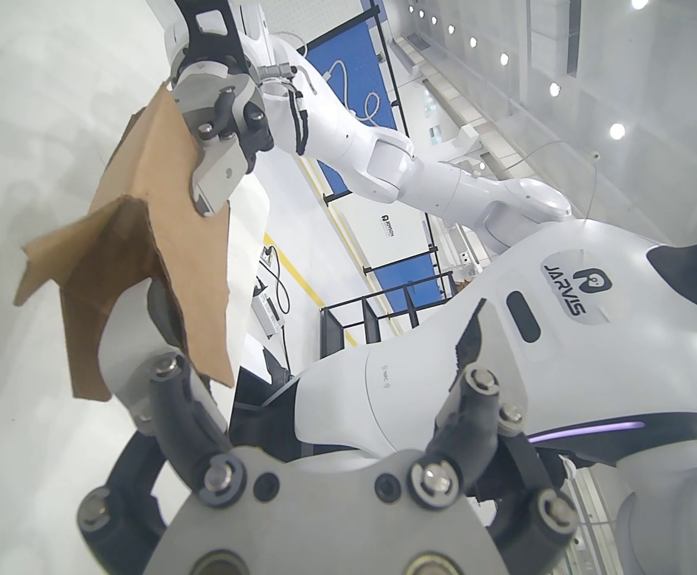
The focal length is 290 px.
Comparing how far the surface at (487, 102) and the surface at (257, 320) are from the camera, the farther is the surface at (487, 102).
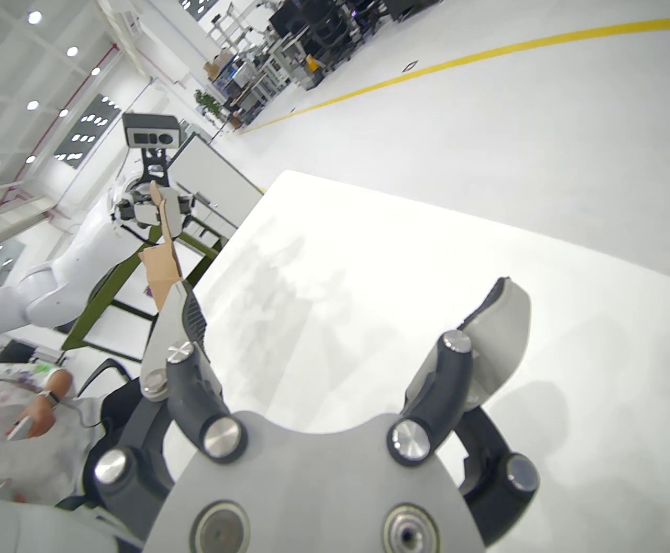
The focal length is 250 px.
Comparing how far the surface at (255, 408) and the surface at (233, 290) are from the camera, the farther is the surface at (233, 290).
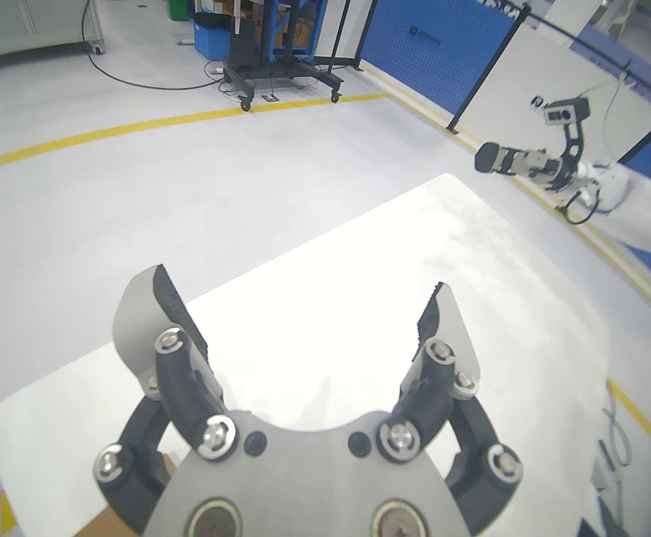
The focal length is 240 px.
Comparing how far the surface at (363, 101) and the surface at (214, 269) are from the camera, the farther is the surface at (363, 101).
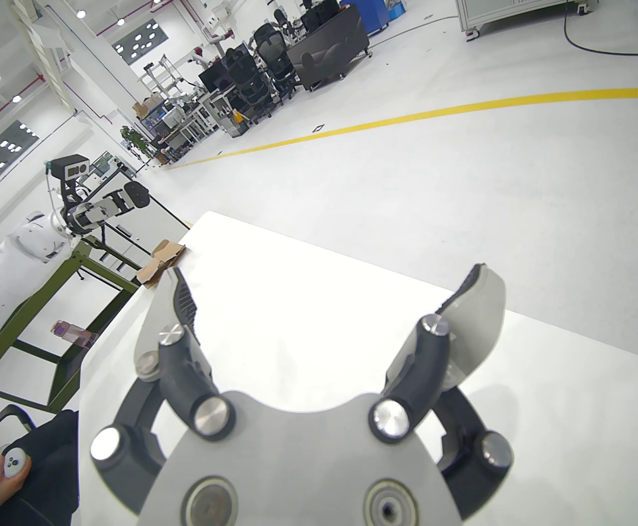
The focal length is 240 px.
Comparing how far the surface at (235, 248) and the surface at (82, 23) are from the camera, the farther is the surface at (82, 23).
